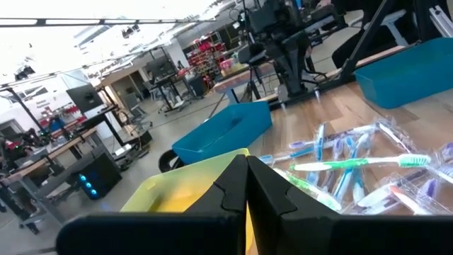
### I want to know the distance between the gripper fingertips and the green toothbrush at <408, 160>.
30.2 cm.

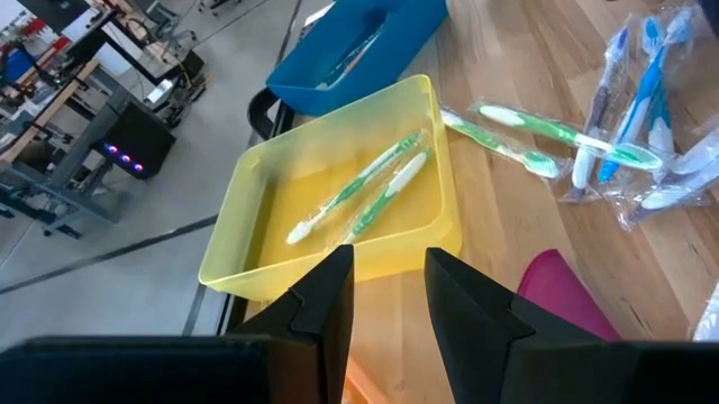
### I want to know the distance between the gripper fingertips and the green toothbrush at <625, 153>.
23.1 cm.

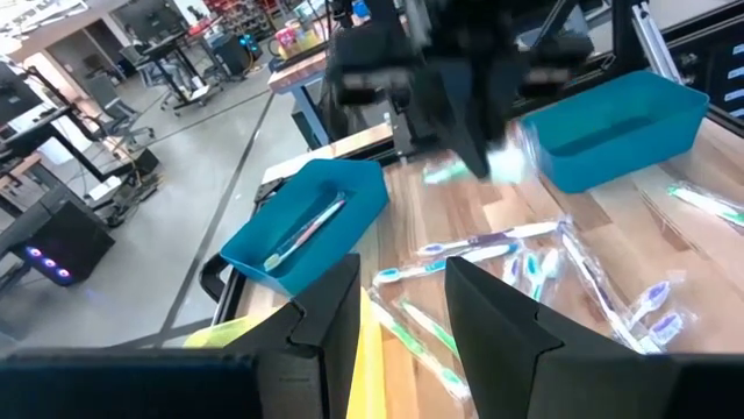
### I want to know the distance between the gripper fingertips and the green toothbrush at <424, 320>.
37.0 cm.

